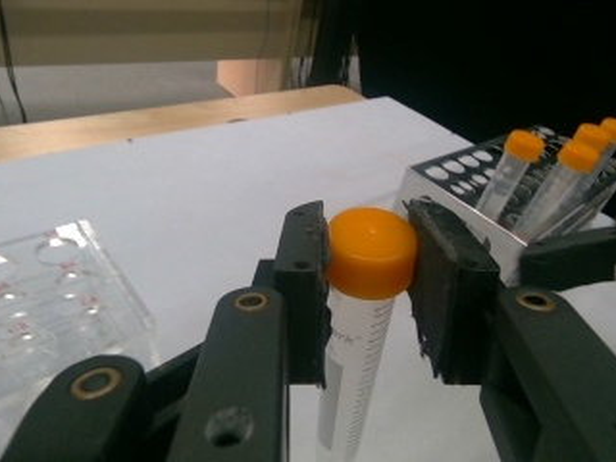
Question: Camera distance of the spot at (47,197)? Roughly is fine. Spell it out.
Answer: thirty-three centimetres

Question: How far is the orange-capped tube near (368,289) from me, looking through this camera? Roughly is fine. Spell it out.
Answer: ten centimetres

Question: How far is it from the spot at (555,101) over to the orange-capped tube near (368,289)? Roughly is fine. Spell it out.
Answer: one hundred nine centimetres

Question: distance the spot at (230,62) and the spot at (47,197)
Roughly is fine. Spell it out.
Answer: two hundred eleven centimetres

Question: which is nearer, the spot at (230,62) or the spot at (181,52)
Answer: the spot at (181,52)

